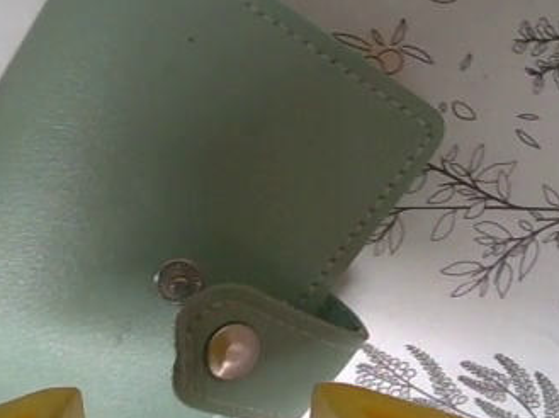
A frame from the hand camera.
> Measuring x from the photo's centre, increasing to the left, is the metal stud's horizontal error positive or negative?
positive
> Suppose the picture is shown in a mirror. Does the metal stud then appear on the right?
yes
